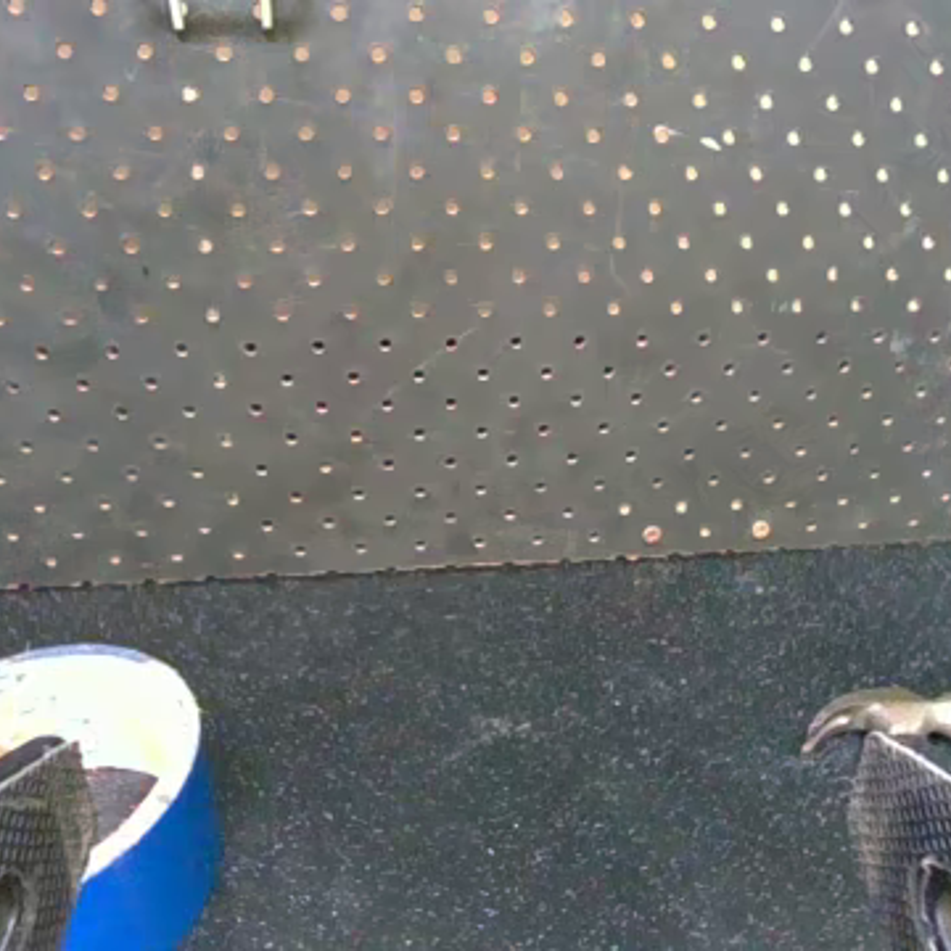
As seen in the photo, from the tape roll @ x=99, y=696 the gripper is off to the right.
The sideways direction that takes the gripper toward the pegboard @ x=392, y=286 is left.
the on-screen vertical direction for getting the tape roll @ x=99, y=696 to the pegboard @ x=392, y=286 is up
